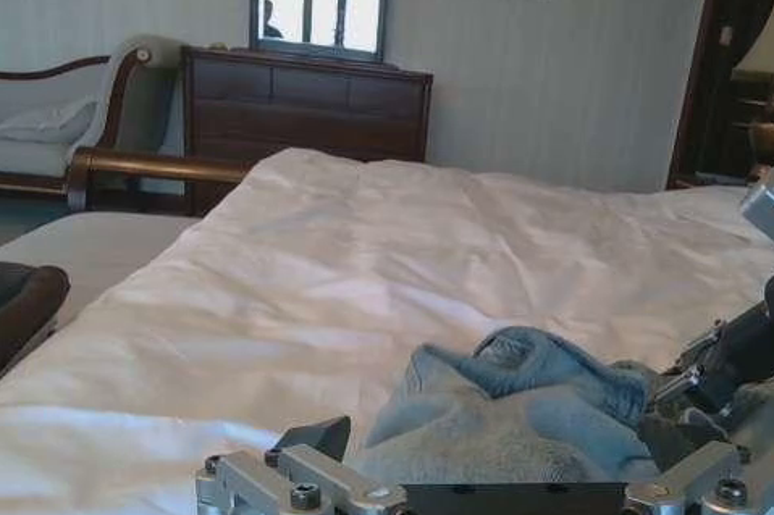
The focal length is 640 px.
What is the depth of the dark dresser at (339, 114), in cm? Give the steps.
Physical span ≈ 112.2 cm
Endpoints: (185, 102), (426, 122)
Span in the image = √((426 - 185)² + (122 - 102)²) = 242 px
Depth = focal length · physical span / span in the image = 640 · 112.2 / 242 = 296.7 cm
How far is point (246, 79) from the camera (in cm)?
293.9
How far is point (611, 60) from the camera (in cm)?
365.3
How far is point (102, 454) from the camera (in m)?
0.348
